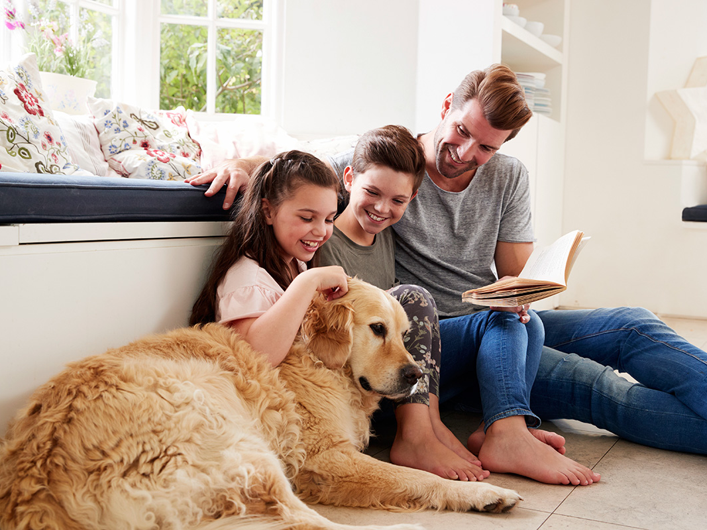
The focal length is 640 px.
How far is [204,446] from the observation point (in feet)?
3.85

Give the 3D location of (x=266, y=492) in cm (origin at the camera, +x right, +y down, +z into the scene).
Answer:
(-16, 42, 118)

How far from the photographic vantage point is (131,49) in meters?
3.64

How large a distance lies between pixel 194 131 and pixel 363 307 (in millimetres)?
1921

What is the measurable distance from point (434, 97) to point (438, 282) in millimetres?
1891

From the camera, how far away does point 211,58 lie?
3.86 meters

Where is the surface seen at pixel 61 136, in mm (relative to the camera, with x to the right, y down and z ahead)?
(-1080, -477, 2376)

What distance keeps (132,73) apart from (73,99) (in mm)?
659

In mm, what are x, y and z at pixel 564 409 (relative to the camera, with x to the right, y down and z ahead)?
(662, 451, 2028)

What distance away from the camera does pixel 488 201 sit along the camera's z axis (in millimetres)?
2250

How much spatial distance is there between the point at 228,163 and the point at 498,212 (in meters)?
0.95

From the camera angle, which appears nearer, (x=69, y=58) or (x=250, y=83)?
(x=69, y=58)

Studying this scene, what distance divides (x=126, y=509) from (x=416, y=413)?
2.81ft

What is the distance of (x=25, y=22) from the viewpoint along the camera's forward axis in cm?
308

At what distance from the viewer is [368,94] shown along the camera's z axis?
392 centimetres

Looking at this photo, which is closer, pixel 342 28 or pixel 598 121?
pixel 342 28

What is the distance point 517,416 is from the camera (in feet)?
5.66

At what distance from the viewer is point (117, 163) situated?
2.76 m

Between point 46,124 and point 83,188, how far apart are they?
96 centimetres

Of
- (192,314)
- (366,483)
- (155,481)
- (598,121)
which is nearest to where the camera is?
(155,481)

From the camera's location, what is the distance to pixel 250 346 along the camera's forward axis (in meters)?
1.51

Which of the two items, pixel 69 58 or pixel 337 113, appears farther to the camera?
pixel 337 113

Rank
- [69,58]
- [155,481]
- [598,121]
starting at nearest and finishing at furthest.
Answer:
[155,481], [69,58], [598,121]
